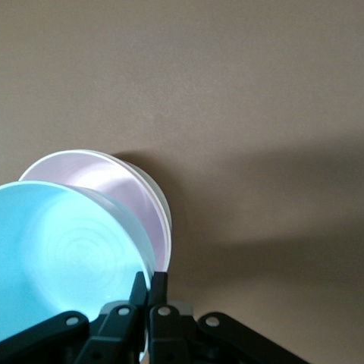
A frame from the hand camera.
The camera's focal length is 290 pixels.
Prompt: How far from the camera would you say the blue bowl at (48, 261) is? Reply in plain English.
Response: It's 190 millimetres away.

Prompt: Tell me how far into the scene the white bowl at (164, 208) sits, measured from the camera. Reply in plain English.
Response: 221 millimetres.

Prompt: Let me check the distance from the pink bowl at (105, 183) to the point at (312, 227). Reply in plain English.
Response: roughly 158 millimetres

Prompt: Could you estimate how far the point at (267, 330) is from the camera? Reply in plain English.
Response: The depth is 229 millimetres.

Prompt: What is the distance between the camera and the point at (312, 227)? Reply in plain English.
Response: Around 211 millimetres.

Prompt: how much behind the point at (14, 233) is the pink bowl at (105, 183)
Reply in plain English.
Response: That's about 54 millimetres.

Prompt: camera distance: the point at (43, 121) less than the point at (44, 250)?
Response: No.

